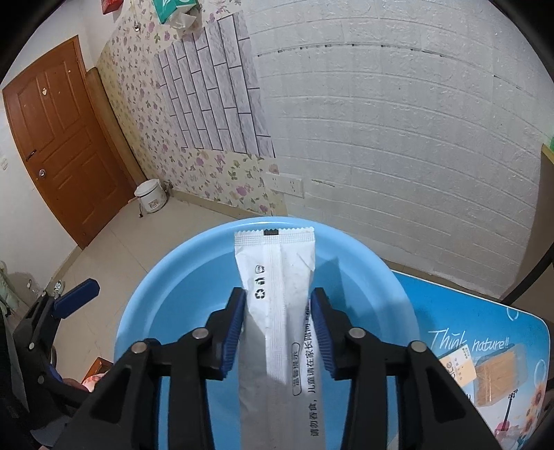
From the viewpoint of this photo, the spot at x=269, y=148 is 761 mm away.
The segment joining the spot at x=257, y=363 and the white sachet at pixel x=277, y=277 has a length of 48 mm.
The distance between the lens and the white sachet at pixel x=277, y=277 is 116 mm.
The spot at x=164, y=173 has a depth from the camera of 1459 mm.
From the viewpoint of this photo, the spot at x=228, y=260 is 233 mm away.
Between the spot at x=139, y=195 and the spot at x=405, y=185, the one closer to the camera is the spot at x=405, y=185.
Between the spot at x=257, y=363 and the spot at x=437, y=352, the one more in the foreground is the spot at x=257, y=363.
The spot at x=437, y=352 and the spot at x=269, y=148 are 791 mm apart.
